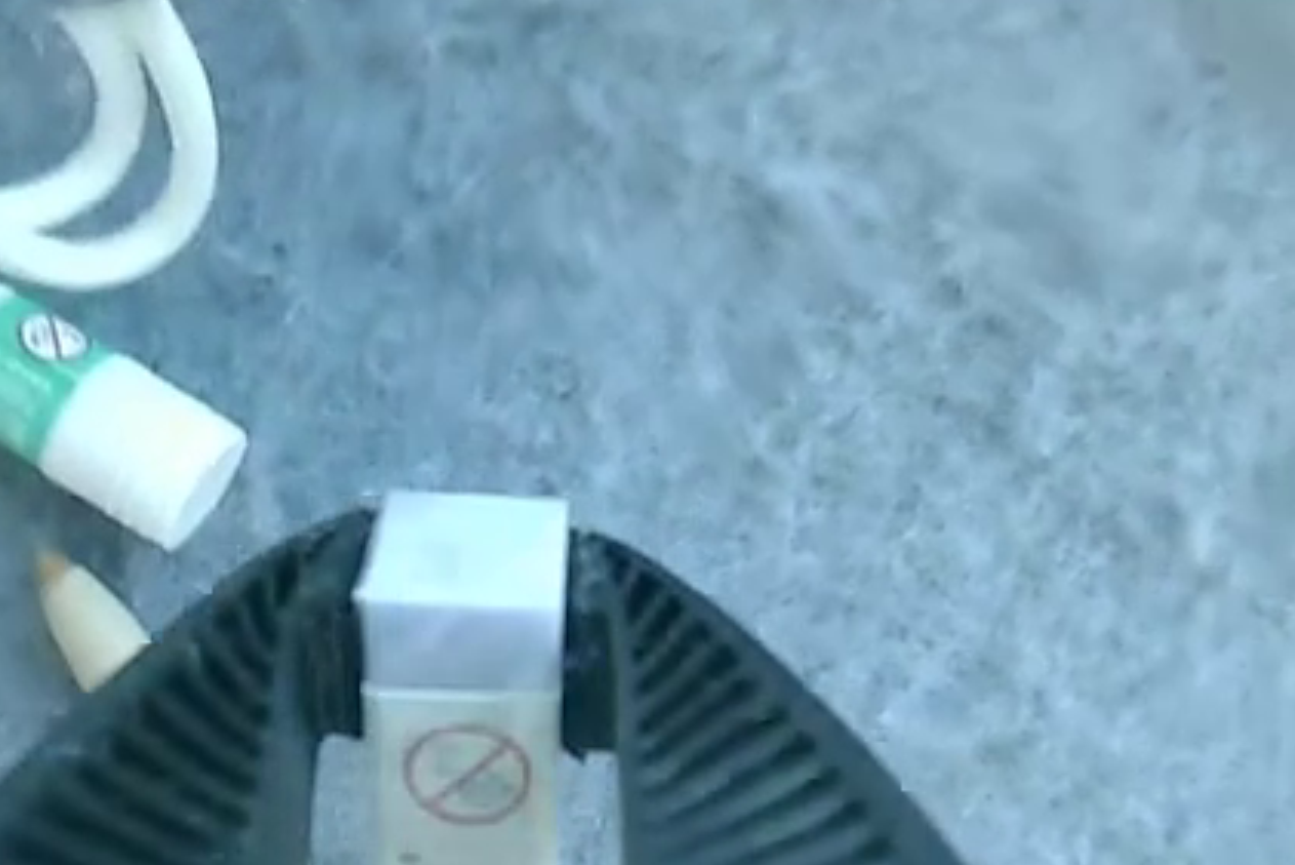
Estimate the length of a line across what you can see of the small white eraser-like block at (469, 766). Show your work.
Real size ≈ 1.6 cm
Endpoints: (373, 766), (555, 766)
Size in the image = 555 - 373 = 182 px
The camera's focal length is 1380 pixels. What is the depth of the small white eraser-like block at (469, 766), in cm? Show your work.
Distance from the camera = focal length * real size / size in the image = 1380 * 1.6 / 182 = 12.1 cm
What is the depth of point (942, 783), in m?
0.201
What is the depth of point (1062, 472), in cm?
21.0
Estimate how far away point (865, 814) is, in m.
0.091
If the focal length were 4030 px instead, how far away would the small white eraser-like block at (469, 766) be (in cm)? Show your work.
Distance from the camera = focal length * real size / size in the image = 4030 * 1.6 / 182 = 35.4 cm
